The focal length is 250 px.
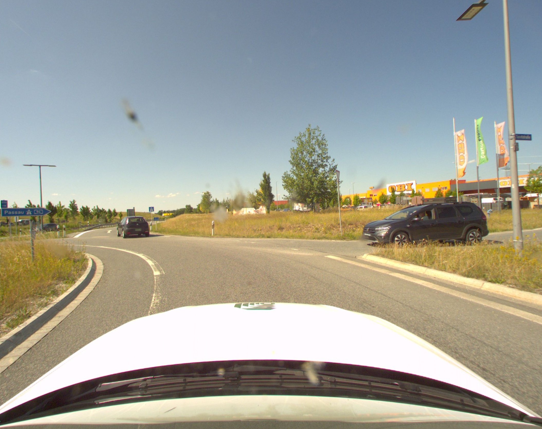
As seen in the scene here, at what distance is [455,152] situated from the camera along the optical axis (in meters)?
25.3

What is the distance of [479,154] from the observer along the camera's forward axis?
26346 millimetres

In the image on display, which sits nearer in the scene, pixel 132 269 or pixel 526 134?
pixel 132 269

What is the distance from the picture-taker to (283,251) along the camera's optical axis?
8.87 meters

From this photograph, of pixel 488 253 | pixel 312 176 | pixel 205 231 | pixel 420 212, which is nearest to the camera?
pixel 488 253

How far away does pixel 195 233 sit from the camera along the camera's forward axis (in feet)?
55.9

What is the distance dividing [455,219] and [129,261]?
38.7 ft

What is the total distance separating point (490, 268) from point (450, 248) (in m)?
1.51

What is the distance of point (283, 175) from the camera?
3192cm

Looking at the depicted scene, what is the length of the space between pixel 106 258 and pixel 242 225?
38.4ft

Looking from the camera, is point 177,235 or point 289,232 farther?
point 177,235

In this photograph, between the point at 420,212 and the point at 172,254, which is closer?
the point at 172,254

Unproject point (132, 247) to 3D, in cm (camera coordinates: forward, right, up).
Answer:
(1124, -654, -151)

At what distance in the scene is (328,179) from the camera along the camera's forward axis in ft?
104

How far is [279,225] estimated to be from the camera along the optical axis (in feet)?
58.7

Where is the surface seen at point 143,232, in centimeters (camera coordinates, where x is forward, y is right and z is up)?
(1608, -857, -120)

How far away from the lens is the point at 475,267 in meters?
5.51

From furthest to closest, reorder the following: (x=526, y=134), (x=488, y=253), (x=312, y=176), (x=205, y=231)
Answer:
1. (x=312, y=176)
2. (x=205, y=231)
3. (x=526, y=134)
4. (x=488, y=253)

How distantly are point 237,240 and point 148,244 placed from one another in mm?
4393

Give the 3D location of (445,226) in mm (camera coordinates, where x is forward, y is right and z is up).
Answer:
(9915, 6477, -413)

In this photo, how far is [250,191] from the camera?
65538 millimetres

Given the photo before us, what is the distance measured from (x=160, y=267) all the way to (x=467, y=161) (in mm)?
27935

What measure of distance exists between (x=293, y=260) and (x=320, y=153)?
82.3ft
